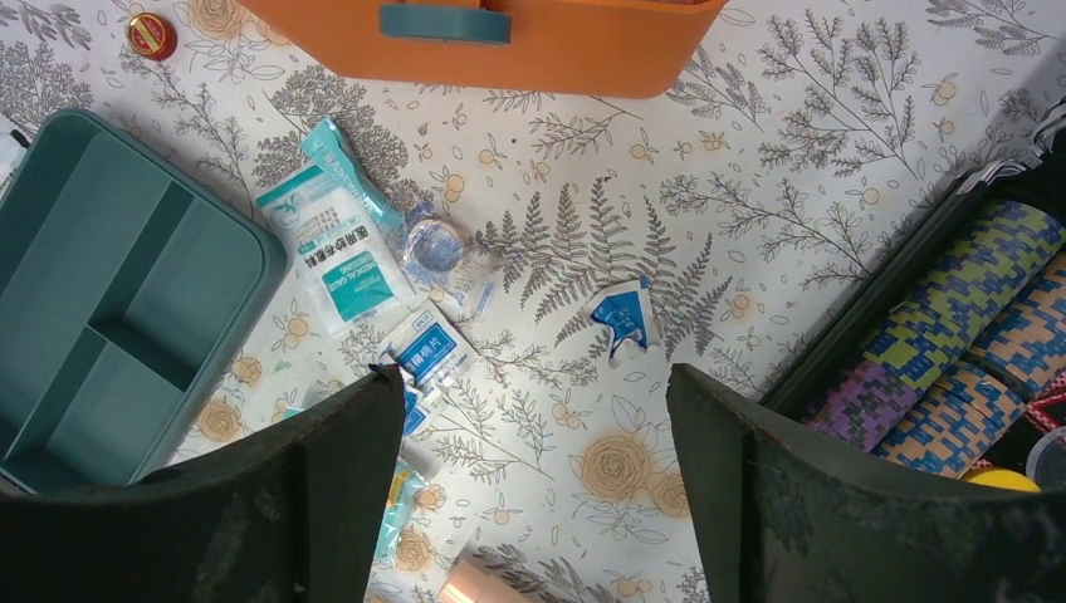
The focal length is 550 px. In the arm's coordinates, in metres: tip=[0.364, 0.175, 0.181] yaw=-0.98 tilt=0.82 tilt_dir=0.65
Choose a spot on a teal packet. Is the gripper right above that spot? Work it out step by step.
Teal packet: at (323, 145)
Spot straight below the gripper: (559, 320)
Gap right in the image ≈ -0.136 m
Gap up in the image ≈ 0.104 m
Image right, in the arm's axes = (cos(yaw), sin(yaw)) = (cos(-0.98), sin(-0.98)) = (0.557, -0.830)
Image up, in the arm's axes = (-sin(yaw), cos(yaw)) = (0.830, 0.557)
Move = gap right × image right + gap up × image up = -0.136 × (0.557, -0.830) + 0.104 × (0.830, 0.557) = (0.011, 0.171) m
Target = tip + move = (0.364, 0.175) + (0.011, 0.171) = (0.375, 0.346) m
Distance to move = √(0.011² + 0.171²) = 0.171 m
Lined up (within 0.02 m)? 0.171 ≥ 0.02, so no
